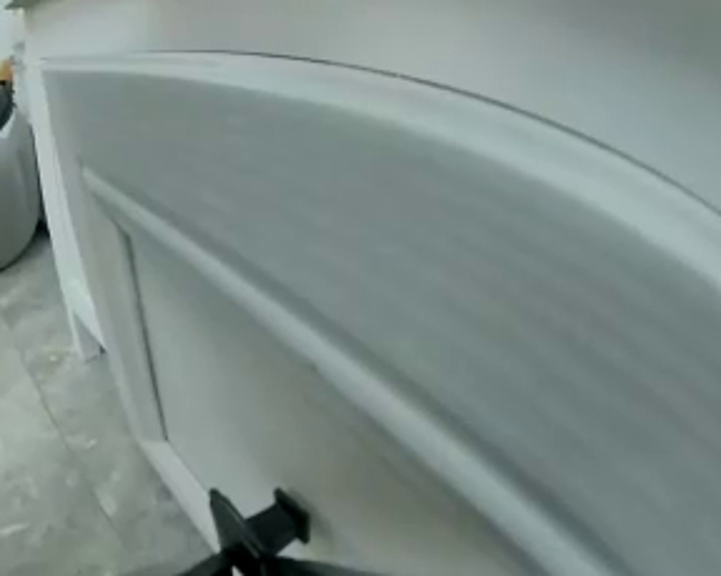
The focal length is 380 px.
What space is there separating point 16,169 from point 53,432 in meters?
1.018

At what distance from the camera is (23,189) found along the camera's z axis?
1043mm

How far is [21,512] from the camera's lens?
42.5cm

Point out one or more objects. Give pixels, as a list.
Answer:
- small black handle (261, 522)

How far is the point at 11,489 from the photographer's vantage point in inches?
17.78

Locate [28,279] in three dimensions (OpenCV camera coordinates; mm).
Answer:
(-1128, -90, 1012)

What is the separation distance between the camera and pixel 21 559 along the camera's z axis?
1.177ft

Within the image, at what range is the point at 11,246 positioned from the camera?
1.048 meters

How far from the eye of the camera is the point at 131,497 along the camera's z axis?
1.693 feet

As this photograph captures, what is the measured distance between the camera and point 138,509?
0.501 m

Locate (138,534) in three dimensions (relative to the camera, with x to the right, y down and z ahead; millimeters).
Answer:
(-359, 404, 465)

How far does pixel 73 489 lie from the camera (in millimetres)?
496
